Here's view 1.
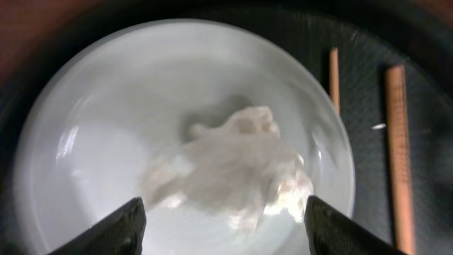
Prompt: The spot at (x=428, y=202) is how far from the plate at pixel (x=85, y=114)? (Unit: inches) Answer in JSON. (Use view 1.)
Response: {"result_in": 9.4}

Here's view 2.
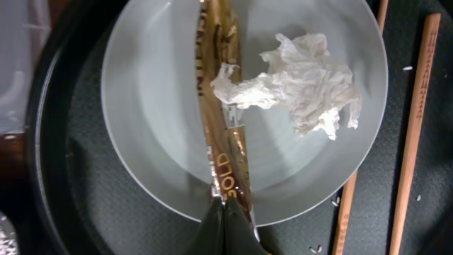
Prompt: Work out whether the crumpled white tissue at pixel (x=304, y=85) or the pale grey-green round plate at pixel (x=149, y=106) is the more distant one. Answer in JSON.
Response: {"result": "pale grey-green round plate"}

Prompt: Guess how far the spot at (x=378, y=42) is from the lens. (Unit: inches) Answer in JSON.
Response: {"result_in": 5.7}

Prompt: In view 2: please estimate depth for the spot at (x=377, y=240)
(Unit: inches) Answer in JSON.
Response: {"result_in": 8.2}

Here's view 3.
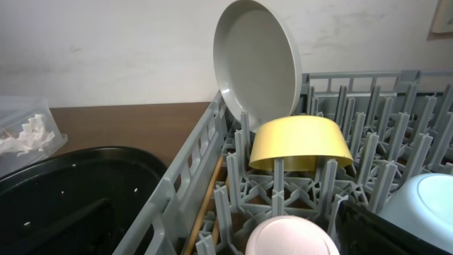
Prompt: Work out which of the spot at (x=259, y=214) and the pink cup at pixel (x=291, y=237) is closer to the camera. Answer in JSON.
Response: {"result": "pink cup at pixel (x=291, y=237)"}

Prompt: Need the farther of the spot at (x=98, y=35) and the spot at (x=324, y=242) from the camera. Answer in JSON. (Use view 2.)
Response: {"result": "spot at (x=324, y=242)"}

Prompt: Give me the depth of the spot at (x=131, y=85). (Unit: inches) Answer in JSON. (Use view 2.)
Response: {"result_in": 6.1}

